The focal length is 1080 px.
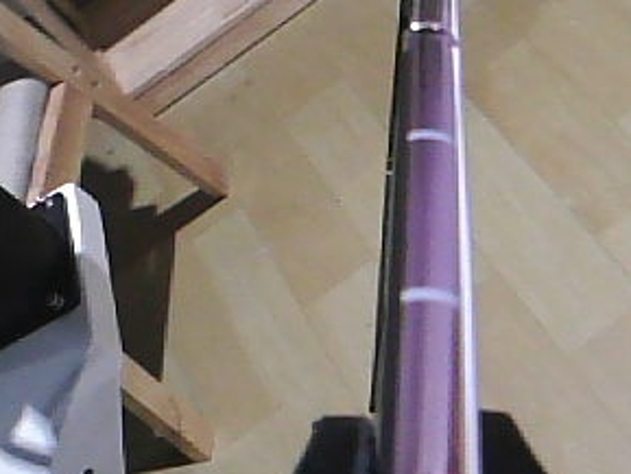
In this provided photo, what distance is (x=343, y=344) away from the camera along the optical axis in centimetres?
142.3

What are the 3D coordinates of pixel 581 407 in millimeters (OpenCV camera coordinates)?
(307, 196, 1221)

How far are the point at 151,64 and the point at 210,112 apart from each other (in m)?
0.12

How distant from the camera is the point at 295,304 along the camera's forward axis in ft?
4.91

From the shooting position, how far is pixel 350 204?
5.073ft

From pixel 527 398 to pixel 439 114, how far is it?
45.49 inches

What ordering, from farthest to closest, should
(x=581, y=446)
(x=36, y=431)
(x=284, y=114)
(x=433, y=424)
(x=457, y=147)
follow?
(x=284, y=114) > (x=581, y=446) > (x=36, y=431) > (x=457, y=147) > (x=433, y=424)

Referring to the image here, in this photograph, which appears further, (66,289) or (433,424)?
(66,289)

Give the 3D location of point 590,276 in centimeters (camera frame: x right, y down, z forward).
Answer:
(33.8, 4.9, 130.1)

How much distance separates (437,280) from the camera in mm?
116

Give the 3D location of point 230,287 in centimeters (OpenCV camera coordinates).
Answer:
(-11.9, 7.2, 156.6)

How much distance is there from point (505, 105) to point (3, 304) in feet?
3.29

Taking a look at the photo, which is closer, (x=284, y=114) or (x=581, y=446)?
(x=581, y=446)

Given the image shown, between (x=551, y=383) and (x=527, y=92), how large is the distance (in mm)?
447

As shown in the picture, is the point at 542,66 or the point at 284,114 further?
the point at 284,114

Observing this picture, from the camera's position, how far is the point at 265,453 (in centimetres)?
139.3

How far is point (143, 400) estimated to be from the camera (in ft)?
4.29

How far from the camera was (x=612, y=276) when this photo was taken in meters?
1.29

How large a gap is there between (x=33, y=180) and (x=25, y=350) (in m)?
0.67

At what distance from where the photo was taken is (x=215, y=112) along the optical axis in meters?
1.78

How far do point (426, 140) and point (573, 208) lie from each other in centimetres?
126.3

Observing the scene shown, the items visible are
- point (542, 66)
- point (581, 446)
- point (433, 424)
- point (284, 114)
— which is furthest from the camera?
point (284, 114)

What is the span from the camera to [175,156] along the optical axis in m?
1.54
